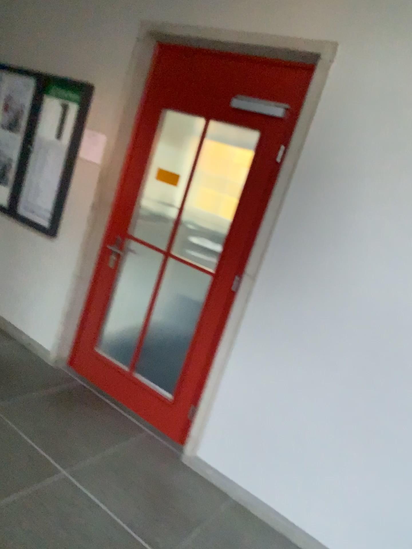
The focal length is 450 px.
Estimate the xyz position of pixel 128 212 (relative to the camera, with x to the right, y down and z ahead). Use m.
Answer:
(-0.54, -0.39, 3.14)

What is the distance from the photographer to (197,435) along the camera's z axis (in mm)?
2688

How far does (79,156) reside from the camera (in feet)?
10.6

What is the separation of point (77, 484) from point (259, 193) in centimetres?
181

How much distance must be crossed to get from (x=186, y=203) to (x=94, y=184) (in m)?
0.77

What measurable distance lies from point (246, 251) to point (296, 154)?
23.7 inches

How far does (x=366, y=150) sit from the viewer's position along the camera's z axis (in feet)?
7.19

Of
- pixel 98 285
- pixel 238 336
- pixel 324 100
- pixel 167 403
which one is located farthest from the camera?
pixel 98 285

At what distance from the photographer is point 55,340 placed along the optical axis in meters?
3.35

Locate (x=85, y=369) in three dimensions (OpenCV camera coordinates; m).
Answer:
(-0.87, 0.73, 3.26)

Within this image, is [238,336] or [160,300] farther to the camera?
[160,300]

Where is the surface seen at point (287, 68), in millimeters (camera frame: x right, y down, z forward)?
(453, -1103, 2477)

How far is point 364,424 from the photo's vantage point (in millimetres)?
2188

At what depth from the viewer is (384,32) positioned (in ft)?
7.06

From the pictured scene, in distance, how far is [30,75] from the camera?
3.54 meters

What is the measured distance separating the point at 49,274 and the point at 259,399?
1.89 m

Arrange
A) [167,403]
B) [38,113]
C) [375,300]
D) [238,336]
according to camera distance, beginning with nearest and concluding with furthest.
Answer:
[375,300]
[238,336]
[167,403]
[38,113]

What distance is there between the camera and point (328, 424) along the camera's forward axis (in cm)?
228

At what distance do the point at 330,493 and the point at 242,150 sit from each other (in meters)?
1.91

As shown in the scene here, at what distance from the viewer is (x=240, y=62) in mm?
2641

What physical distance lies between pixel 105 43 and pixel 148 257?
1529mm

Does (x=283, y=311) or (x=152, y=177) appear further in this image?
(x=152, y=177)
